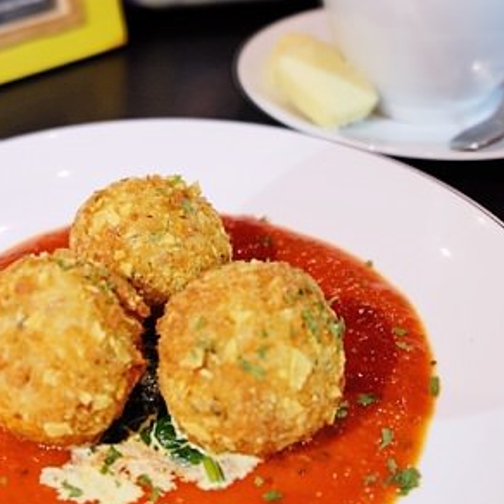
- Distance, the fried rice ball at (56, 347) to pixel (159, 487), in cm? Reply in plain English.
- 5.3 centimetres
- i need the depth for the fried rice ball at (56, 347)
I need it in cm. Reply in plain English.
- 45.6 centimetres from the camera.
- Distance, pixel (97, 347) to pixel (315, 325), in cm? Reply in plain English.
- I get 6.8 centimetres.
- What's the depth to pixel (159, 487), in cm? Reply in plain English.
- It's 44.9 centimetres away.
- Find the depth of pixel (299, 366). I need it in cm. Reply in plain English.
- Roughly 45.2 centimetres from the viewpoint.
